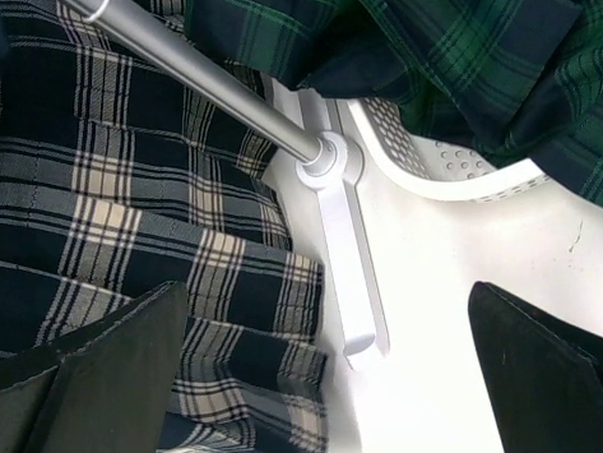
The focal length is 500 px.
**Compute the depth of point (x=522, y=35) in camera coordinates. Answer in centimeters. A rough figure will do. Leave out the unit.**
35

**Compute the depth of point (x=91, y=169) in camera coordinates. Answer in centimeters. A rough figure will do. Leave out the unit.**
36

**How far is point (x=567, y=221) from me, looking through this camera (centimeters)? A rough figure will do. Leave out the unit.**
35

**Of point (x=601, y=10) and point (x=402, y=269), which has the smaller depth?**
point (x=601, y=10)

